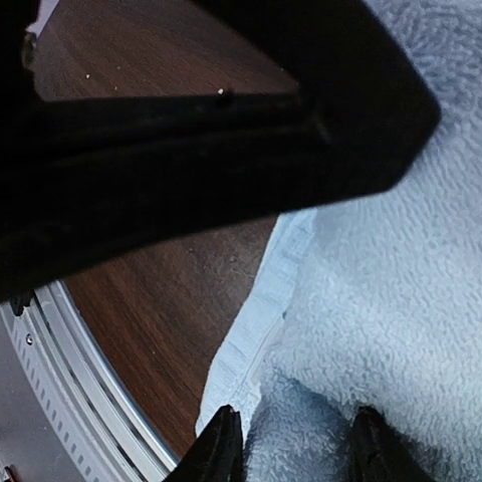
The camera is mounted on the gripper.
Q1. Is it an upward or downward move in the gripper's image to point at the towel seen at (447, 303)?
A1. up

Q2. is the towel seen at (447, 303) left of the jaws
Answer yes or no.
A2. no

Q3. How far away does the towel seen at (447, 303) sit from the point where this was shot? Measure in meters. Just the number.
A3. 0.060

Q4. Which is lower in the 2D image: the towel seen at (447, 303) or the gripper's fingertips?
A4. the gripper's fingertips

